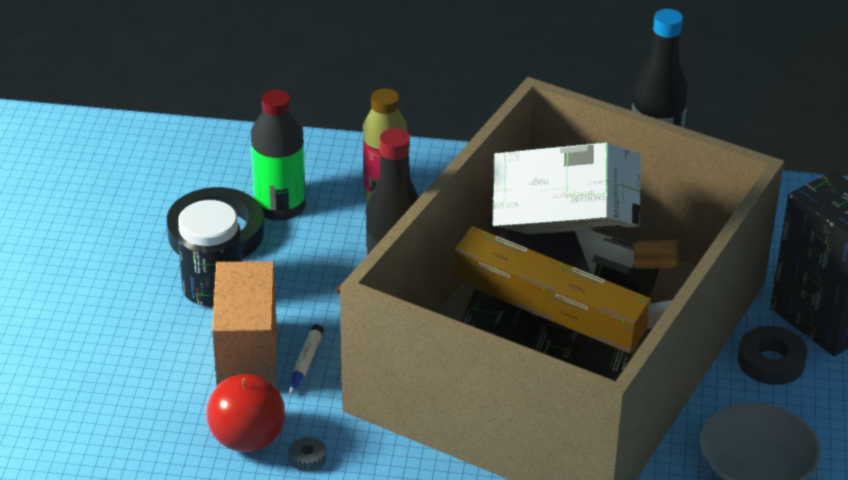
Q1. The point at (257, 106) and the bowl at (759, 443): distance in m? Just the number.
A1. 1.66

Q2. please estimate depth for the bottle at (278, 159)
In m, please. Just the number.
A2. 2.26

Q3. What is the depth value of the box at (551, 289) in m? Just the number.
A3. 2.03

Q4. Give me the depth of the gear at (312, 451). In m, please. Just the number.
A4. 2.04

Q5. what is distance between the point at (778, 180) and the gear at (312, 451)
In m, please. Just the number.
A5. 0.56

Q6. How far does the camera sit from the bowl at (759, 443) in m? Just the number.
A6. 2.05

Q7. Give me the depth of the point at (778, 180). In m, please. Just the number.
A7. 2.14

